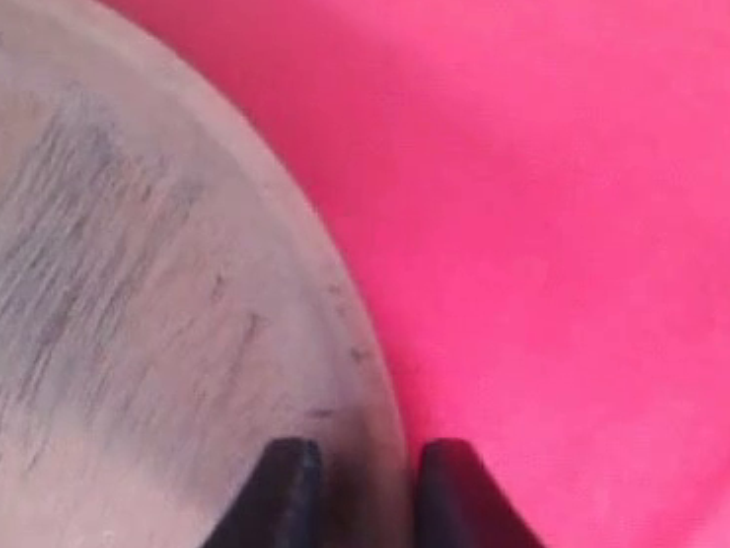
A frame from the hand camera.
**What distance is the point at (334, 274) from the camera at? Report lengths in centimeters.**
11.7 cm

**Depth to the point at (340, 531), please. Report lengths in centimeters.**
12.0 cm

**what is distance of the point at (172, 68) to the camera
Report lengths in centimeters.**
11.7 cm

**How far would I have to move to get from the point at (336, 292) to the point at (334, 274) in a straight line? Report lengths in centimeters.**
0.2 cm

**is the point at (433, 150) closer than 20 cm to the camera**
yes

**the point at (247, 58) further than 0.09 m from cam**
yes

